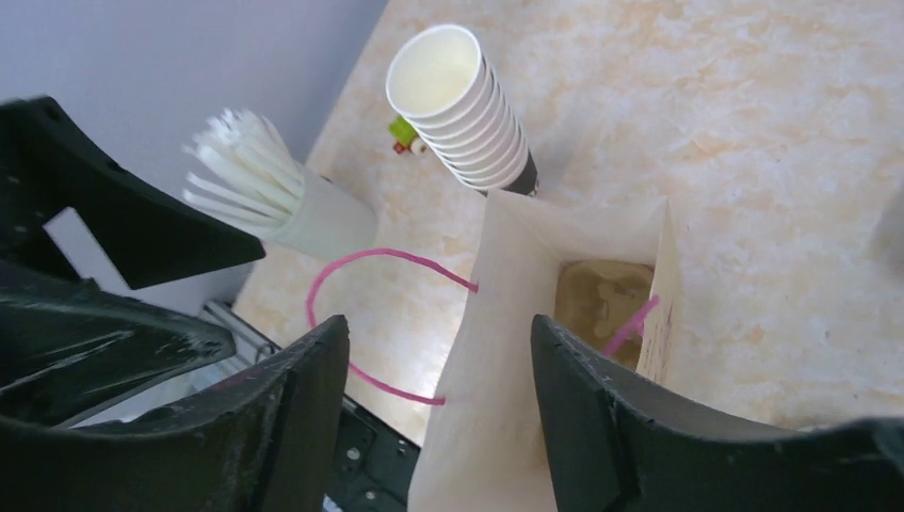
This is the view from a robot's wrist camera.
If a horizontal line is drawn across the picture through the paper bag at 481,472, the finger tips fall above it.
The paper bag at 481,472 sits 246 millimeters from the gripper's fingertips.
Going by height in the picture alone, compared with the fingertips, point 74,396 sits lower.
